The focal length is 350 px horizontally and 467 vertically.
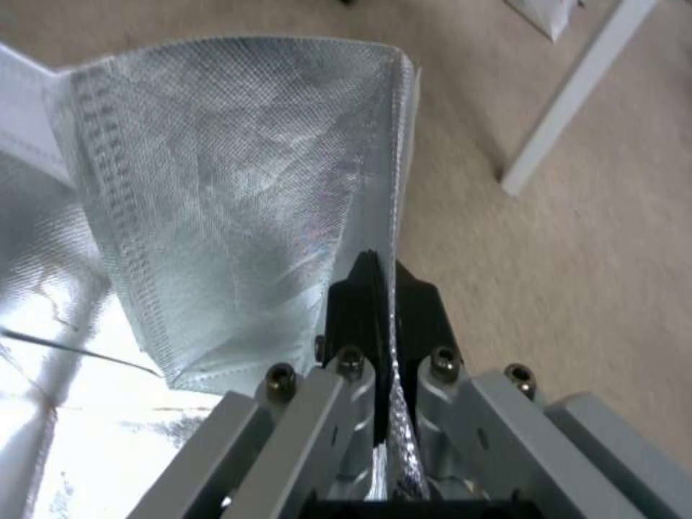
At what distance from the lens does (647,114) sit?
97.9 cm

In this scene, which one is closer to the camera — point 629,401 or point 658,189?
point 629,401

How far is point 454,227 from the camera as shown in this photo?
0.53m

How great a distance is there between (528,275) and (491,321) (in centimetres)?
11.4

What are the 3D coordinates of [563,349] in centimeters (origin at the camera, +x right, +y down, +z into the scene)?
(29.4, 8.9, 47.0)

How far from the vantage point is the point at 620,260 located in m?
0.61

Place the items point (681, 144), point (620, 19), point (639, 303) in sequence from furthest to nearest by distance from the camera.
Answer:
1. point (681, 144)
2. point (639, 303)
3. point (620, 19)

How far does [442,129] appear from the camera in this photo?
25.59 inches

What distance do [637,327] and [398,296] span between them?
610mm

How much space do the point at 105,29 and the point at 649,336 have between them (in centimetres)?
90.0

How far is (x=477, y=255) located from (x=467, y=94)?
352 millimetres

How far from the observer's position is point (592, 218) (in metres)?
0.65

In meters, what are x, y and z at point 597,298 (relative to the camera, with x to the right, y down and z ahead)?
(0.394, 0.042, 0.544)

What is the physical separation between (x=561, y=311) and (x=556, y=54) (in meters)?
0.77

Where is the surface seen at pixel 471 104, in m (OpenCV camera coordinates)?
(0.261, -0.248, 0.725)

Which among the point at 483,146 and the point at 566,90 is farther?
the point at 483,146

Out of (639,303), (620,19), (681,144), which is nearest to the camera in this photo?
(620,19)

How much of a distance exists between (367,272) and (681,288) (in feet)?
2.55

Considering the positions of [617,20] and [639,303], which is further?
[639,303]

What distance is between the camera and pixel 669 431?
451mm

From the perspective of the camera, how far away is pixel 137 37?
0.53m

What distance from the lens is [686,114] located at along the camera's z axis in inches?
42.20

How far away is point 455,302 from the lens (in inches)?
18.01
